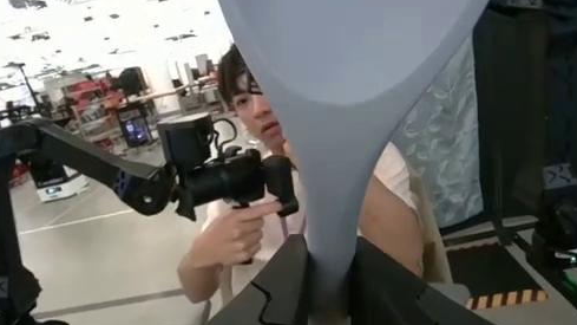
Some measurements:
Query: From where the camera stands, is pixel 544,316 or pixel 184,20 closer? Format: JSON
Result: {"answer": "pixel 544,316"}
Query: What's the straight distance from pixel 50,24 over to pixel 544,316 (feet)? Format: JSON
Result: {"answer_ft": 17.6}
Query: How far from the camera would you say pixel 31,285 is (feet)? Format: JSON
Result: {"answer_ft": 2.1}
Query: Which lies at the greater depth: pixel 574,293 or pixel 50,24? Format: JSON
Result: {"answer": "pixel 50,24"}
